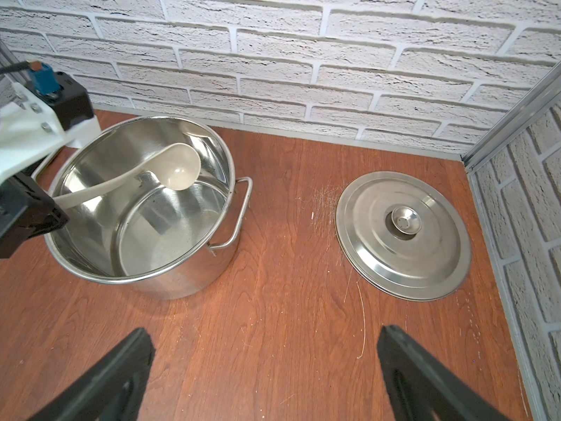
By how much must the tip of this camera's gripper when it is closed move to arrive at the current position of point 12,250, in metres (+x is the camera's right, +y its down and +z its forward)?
(-0.211, -0.019, 0.082)

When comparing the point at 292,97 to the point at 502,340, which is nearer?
the point at 502,340

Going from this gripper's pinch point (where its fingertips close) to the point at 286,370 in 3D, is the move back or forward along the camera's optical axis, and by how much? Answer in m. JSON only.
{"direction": "forward", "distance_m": 0.285}

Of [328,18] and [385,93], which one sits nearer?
[328,18]

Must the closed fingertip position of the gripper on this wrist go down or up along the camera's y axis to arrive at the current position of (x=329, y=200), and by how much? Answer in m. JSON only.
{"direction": "up", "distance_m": 0.071}

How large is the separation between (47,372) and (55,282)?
0.448 ft

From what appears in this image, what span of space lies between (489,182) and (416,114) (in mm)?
214

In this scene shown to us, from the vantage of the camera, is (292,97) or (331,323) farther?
(292,97)

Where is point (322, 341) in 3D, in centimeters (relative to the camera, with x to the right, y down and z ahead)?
(6.9, 20.5, 40.4)

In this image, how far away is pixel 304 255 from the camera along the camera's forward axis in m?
0.47

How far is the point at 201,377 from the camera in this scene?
366 millimetres

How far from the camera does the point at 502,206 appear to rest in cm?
51.6

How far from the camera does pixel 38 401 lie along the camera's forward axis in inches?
13.21

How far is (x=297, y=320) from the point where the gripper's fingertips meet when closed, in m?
0.34

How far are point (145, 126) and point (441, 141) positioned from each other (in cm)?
66.5

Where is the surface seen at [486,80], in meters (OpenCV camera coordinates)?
(0.398, -0.235, 0.477)

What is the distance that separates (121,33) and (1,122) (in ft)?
1.39

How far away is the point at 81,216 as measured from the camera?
0.38m

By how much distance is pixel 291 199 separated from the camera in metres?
0.52

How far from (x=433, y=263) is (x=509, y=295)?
0.14 m

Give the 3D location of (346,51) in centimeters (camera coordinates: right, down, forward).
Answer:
(13.1, -29.4, 47.3)

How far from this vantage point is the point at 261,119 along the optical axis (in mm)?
612

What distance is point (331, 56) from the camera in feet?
1.58

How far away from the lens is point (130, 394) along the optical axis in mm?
78

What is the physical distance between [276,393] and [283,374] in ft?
0.09
